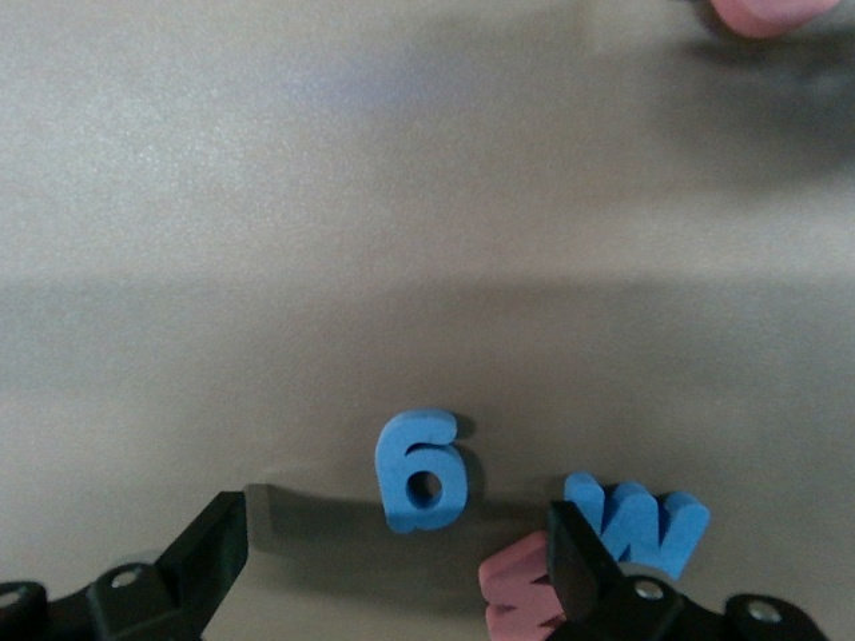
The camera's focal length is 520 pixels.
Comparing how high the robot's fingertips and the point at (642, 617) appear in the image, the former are higher.
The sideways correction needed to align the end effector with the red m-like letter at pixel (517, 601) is 1.4 in to the right.
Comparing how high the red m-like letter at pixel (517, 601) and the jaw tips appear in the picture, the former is lower.
